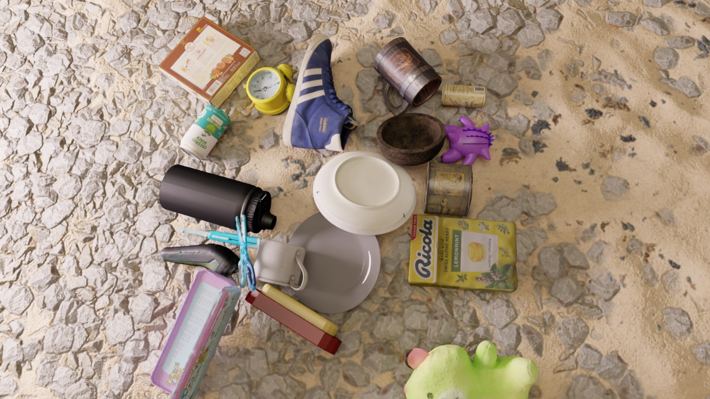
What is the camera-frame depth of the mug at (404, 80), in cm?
95.8
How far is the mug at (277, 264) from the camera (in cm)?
85.0
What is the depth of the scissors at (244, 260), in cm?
82.7
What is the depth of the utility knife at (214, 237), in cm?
92.6
